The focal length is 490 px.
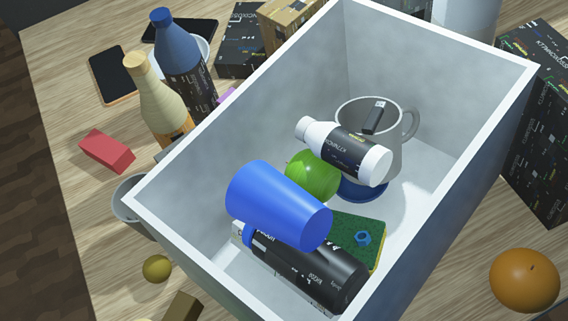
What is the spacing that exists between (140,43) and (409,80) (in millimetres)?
576

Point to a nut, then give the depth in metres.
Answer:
[362,235], 0.566 metres

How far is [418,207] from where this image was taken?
686 mm

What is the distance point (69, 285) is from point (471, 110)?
1.373m

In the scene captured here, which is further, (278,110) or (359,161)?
(278,110)

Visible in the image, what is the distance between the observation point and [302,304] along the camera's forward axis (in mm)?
636

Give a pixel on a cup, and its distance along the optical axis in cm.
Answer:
(277, 206), 47.3 cm

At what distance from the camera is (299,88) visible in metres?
0.658

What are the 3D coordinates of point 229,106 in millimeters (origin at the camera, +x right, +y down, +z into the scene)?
(-62, -61, 559)

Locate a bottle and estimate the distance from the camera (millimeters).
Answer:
[157, 101], 651 millimeters

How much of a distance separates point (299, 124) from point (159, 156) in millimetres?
201

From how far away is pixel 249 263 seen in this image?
2.231 feet

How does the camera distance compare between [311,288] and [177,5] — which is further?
[177,5]

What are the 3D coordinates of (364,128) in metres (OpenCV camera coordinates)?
(0.098, -0.039, 0.603)

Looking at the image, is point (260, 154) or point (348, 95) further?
point (348, 95)

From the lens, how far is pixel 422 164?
724 millimetres

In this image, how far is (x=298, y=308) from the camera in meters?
0.634

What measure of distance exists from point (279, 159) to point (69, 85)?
49.5 centimetres

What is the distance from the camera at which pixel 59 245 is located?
1635 millimetres

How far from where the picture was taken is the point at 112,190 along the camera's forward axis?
79.2 cm
